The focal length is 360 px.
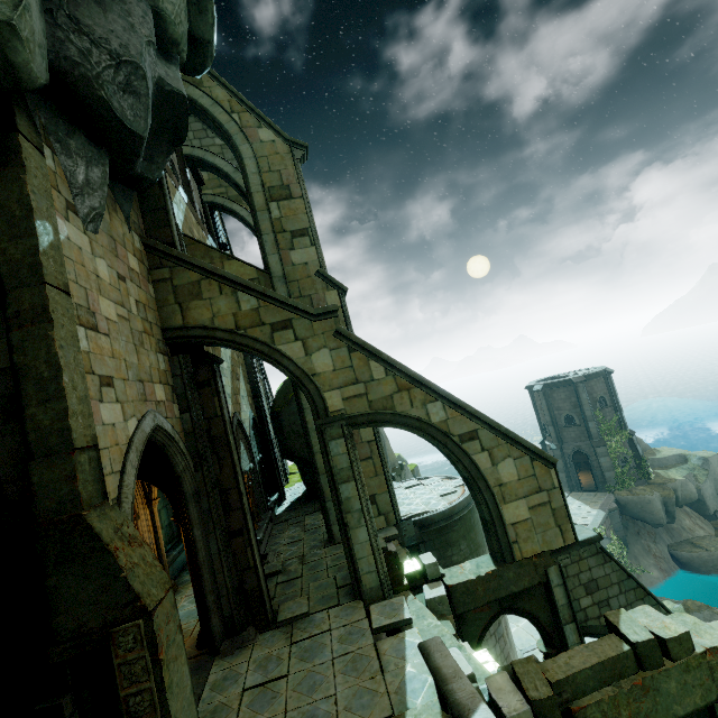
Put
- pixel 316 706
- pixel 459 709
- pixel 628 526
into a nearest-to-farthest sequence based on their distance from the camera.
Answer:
pixel 459 709, pixel 316 706, pixel 628 526

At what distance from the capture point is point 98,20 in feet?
20.8

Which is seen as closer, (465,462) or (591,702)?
(591,702)

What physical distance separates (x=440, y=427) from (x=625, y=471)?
29.5m

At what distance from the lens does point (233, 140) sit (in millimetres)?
14461

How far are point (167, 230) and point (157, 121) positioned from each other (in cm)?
256

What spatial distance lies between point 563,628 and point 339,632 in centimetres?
615

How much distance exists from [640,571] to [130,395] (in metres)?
33.9

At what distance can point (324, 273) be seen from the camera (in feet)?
46.6

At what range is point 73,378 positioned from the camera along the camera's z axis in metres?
5.29

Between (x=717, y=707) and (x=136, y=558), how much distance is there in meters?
9.39

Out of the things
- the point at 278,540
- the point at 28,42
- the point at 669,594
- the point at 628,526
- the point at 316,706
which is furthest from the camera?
the point at 628,526

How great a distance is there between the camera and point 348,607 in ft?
29.1

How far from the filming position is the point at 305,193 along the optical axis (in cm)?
1473

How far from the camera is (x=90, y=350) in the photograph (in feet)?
19.0

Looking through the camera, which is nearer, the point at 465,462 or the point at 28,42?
the point at 28,42

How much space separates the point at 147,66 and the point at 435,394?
9690 mm

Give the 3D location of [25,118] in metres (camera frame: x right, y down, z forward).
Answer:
(-5.26, -3.79, 5.66)

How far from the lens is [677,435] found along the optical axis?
233 feet

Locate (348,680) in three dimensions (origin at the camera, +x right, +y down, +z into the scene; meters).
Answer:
(-0.20, 5.91, 6.61)

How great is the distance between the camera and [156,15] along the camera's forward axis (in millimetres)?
7504

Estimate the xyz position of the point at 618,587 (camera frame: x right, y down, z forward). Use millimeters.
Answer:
(7206, 6335, 9961)
